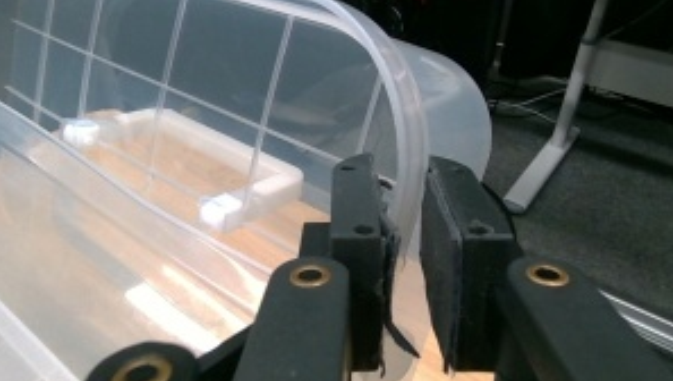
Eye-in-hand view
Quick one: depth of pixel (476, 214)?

0.08m

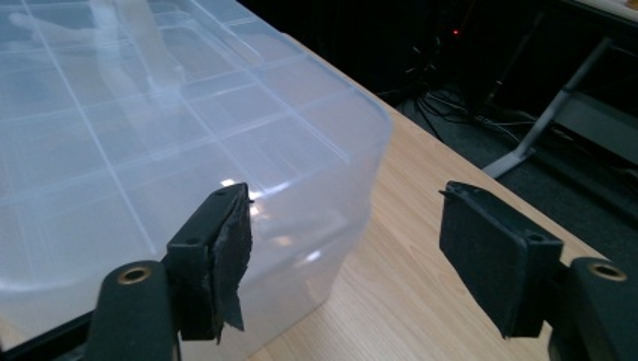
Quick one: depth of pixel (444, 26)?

1.70m

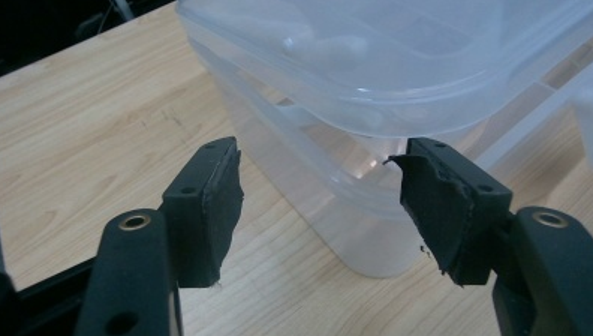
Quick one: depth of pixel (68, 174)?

0.28m

